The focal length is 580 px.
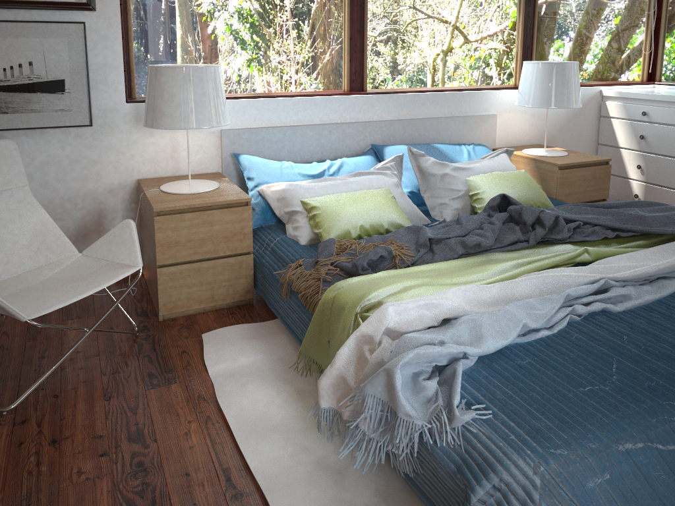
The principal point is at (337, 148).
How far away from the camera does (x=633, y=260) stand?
229cm

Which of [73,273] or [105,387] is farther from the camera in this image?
[73,273]

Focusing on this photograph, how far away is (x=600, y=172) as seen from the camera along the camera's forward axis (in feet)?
11.5

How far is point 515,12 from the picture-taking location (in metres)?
4.02

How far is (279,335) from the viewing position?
2365 mm

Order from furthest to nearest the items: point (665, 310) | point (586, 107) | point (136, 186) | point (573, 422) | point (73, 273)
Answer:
point (586, 107)
point (136, 186)
point (73, 273)
point (665, 310)
point (573, 422)

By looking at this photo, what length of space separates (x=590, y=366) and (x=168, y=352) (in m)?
1.53

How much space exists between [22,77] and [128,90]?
508mm

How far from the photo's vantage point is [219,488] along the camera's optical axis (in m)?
1.56

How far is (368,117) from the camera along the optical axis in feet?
11.5

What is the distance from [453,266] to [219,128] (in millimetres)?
1546

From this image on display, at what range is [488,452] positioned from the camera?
4.29 feet

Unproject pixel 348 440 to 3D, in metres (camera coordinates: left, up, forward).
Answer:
(-0.03, -0.81, 1.60)

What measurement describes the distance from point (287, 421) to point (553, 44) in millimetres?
3379

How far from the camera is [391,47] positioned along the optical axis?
3.65m

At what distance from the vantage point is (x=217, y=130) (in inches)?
123

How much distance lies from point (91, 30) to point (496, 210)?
210 centimetres

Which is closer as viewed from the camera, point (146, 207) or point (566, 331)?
point (566, 331)

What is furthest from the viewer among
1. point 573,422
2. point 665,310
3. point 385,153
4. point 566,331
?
point 385,153

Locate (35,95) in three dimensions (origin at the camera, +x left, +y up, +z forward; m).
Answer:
(1.42, 0.25, 2.70)

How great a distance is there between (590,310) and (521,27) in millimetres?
2603

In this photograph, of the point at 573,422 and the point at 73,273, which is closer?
the point at 573,422

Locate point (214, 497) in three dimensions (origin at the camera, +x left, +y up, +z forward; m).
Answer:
(0.33, -0.93, 1.53)
